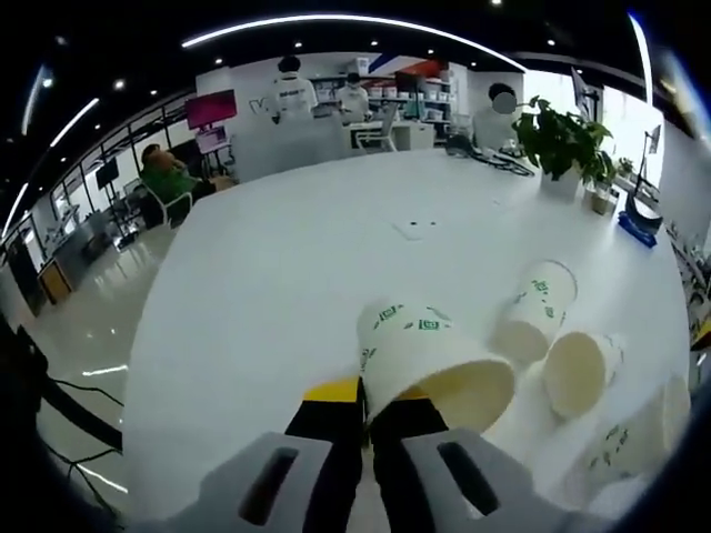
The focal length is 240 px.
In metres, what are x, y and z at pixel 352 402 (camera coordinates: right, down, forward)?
(-0.004, 0.055, 0.082)

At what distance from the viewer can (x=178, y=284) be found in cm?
29.8

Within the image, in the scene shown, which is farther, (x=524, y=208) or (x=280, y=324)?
(x=524, y=208)

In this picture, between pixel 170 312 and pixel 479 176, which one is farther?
pixel 479 176

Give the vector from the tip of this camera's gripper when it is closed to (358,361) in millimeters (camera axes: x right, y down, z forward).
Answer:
(-1, 35, 72)

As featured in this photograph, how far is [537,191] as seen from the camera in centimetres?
51.9

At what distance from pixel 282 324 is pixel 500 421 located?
0.23 metres

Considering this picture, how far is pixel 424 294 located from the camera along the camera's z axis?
253 millimetres

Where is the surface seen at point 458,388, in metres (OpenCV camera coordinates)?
(0.051, 0.065, 0.104)

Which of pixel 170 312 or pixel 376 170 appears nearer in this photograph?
pixel 170 312

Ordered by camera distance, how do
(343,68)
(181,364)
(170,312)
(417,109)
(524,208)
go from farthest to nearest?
1. (343,68)
2. (417,109)
3. (524,208)
4. (170,312)
5. (181,364)

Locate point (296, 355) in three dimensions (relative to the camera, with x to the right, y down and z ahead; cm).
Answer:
(-6.1, 8.5, 20.3)

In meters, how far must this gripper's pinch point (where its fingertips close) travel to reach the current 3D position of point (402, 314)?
0.04

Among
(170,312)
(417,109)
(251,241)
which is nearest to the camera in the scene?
(170,312)

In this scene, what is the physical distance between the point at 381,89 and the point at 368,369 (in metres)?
5.78

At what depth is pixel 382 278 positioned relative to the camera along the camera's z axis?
0.920 ft

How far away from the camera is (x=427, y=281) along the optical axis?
27.0cm

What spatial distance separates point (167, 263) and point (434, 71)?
6.23m

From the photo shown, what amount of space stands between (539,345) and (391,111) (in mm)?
2480

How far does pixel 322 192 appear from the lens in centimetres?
53.4

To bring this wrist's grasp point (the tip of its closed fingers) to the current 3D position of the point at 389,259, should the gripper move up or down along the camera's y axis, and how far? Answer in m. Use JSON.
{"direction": "up", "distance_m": 0.058}

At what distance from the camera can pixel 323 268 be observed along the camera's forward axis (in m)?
0.30

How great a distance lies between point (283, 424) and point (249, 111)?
3.13m

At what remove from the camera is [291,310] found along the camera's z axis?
9.79 inches

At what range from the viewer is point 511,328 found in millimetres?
166

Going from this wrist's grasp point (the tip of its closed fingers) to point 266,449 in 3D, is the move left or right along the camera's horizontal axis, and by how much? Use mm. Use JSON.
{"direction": "left", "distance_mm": 25}

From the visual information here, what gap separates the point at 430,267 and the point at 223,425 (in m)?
0.29
